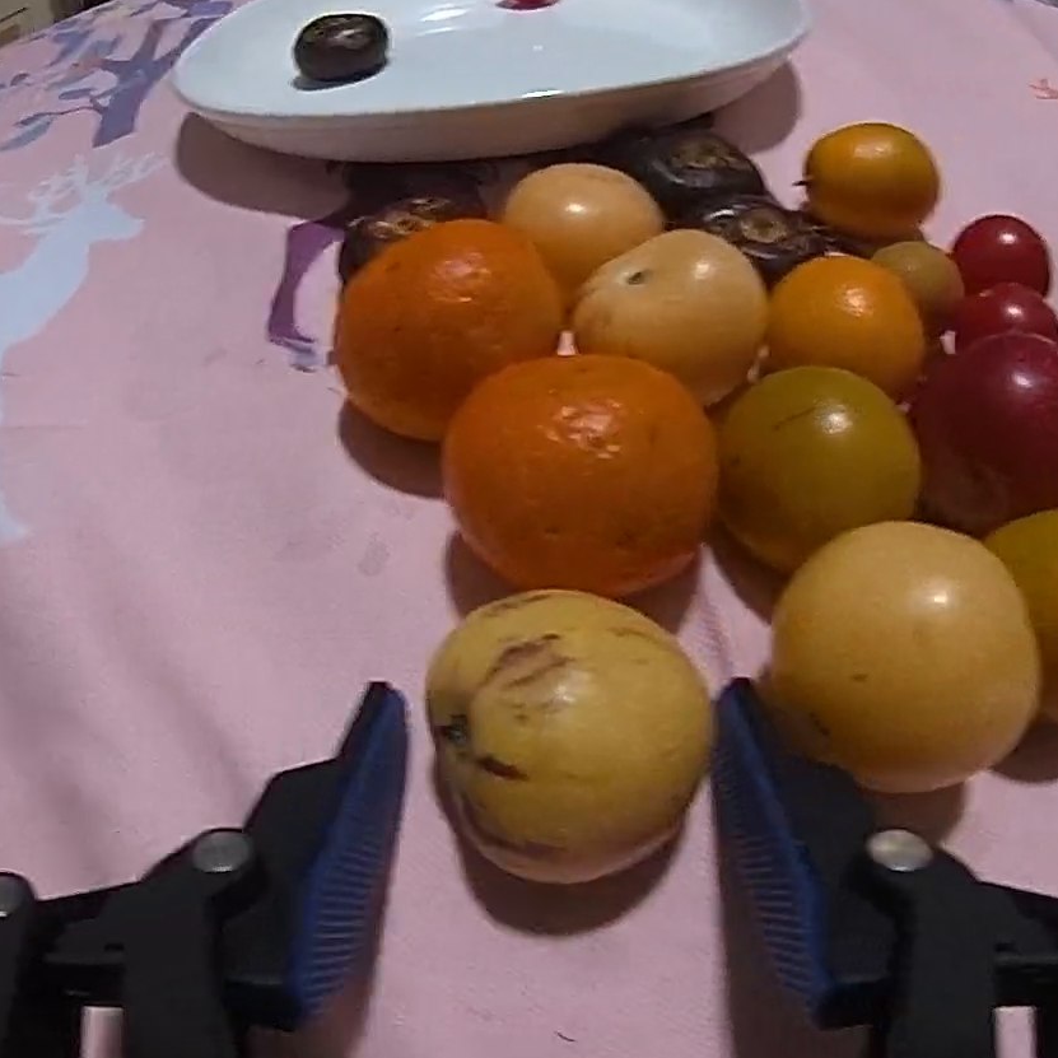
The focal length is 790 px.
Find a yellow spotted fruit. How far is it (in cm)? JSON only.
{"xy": [569, 735], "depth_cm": 9.1}
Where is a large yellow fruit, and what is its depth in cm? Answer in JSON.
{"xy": [907, 651], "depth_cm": 9.0}
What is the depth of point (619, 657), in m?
0.10
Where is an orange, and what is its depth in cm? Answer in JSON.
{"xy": [578, 472], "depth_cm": 11.6}
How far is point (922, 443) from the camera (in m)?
0.14
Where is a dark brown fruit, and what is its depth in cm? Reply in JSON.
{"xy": [341, 45], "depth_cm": 26.7}
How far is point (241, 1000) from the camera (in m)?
0.06
